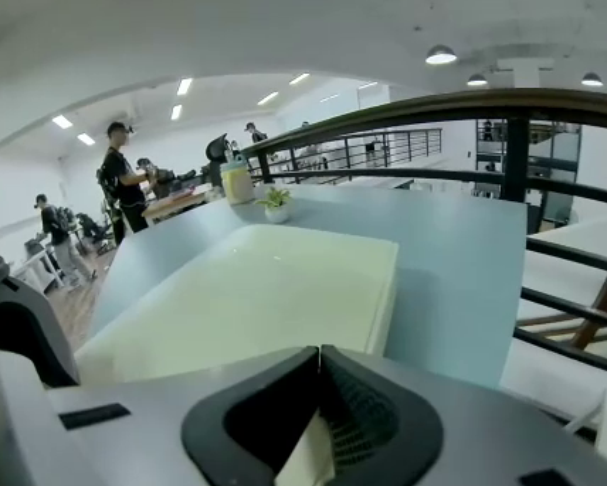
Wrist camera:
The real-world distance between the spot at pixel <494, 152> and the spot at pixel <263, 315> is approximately 8329 mm.
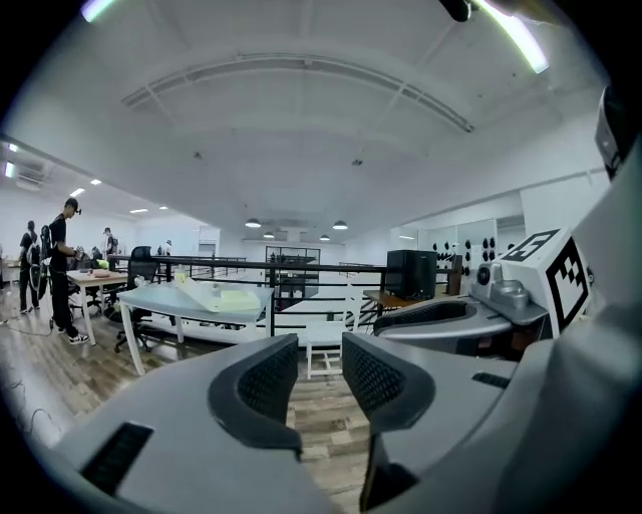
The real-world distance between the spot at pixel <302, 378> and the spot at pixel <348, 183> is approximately 4527 mm.
